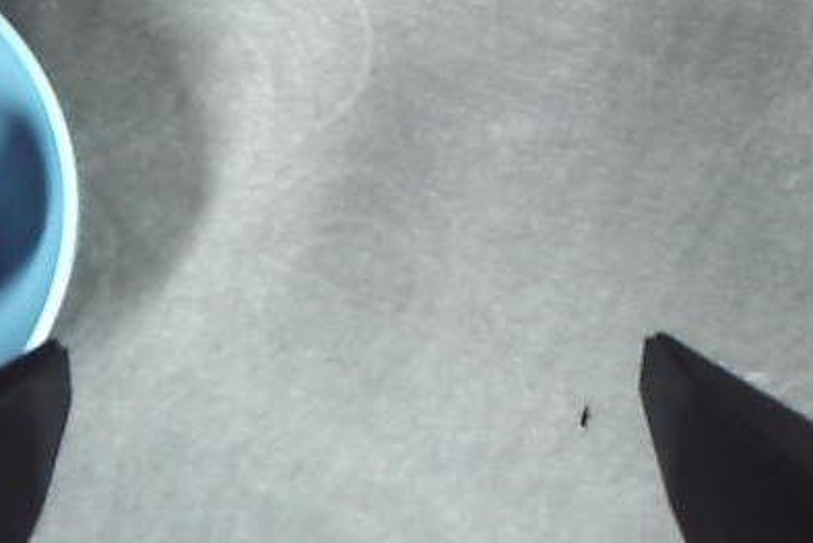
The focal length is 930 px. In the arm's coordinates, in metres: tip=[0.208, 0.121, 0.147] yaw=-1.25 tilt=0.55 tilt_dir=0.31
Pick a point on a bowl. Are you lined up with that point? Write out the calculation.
Bowl: pixel (67, 193)
Where the gripper would land: (353, 337)
Offset right in the picture ≈ -0.059 m
Offset up in the picture ≈ 0.030 m
Picture right, in the arm's axes = (cos(yaw), sin(yaw)) = (cos(-1.25), sin(-1.25)) = (0.315, -0.949)
Picture up, in the arm's axes = (-sin(yaw), cos(yaw)) = (0.949, 0.315)
Move = offset right × picture right + offset up × picture up = -0.059 × (0.315, -0.949) + 0.030 × (0.949, 0.315) = (0.010, 0.065) m
New position = tip + move = (0.208, 0.121) + (0.010, 0.065) = (0.218, 0.186) m
Distance to move = √(0.010² + 0.065²) = 0.066 m
Lined up (within 0.02 m)? 0.066 ≥ 0.02, so no
